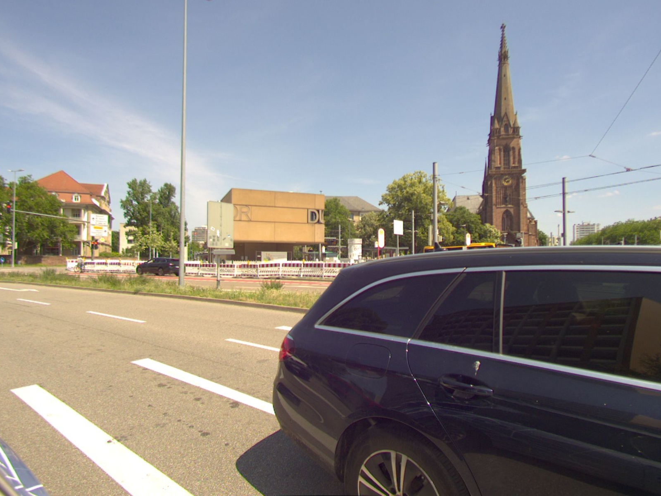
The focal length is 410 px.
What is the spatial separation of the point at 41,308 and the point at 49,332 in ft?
16.4

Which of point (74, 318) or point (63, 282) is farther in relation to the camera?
point (63, 282)

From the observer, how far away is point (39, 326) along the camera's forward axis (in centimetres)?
886

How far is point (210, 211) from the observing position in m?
14.5

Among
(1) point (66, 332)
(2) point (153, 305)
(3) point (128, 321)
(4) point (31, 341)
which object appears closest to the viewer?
(4) point (31, 341)

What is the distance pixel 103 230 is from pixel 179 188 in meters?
34.6

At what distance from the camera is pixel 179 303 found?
42.2 ft

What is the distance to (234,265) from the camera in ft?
127

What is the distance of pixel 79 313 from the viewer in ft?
35.6

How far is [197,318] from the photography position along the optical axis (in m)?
9.65

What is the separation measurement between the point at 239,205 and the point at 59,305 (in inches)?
1000

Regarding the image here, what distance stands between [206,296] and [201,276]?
2207cm

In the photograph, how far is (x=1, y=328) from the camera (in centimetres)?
857

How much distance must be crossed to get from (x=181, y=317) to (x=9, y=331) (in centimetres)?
332

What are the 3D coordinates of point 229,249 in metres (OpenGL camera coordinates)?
(-3.77, -0.03, -15.19)

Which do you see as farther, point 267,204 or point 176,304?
point 267,204

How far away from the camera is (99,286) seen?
57.9 ft

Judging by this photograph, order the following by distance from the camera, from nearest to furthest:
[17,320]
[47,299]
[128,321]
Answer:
[128,321] < [17,320] < [47,299]

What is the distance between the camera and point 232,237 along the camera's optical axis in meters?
15.3

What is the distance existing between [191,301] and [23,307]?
487cm

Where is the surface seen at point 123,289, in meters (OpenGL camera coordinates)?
(-8.36, -1.62, -16.45)

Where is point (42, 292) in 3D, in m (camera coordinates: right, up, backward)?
(-12.85, -1.89, -18.18)
